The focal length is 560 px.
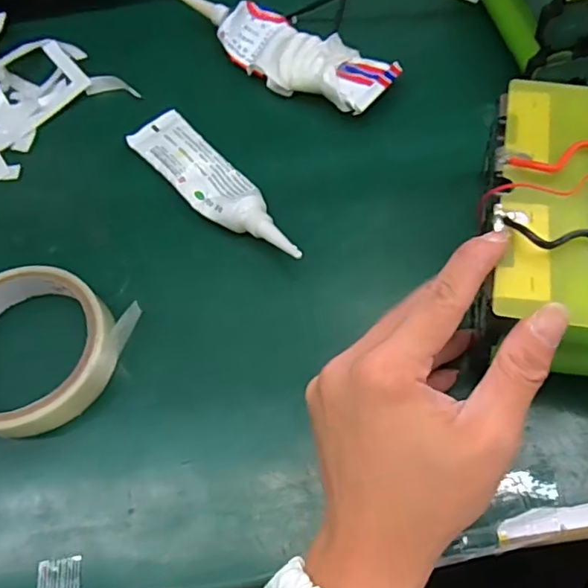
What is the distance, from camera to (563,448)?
0.868 feet

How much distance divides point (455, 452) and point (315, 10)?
35.8 cm

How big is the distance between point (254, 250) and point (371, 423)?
0.162m

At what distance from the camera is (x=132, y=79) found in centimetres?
42.2

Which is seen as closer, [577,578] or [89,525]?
[89,525]

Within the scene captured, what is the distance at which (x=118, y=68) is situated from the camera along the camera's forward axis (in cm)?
42.6

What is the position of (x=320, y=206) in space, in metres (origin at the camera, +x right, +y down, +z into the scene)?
(0.018, -0.054, 0.357)

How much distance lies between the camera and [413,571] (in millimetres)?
208

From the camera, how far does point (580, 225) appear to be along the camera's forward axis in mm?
240

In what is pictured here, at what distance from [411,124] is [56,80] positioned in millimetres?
254

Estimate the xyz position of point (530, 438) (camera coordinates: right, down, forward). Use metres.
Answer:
(0.121, 0.074, 0.269)

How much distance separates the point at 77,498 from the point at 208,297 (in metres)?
0.125

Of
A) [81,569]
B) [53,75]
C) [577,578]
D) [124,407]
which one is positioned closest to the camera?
[81,569]

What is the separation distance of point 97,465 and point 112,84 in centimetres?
26.5

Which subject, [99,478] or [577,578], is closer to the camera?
[99,478]

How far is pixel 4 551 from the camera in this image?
0.288 metres

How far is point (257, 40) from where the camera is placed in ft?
1.358

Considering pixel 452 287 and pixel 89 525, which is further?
pixel 89 525

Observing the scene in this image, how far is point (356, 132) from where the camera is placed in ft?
1.246

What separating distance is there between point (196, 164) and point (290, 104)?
3.18 inches

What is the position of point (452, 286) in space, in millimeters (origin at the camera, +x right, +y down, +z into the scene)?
(66, -3, 223)

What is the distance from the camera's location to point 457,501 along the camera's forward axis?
0.667 feet

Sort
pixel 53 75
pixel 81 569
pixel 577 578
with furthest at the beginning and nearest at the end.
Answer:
pixel 53 75 → pixel 577 578 → pixel 81 569
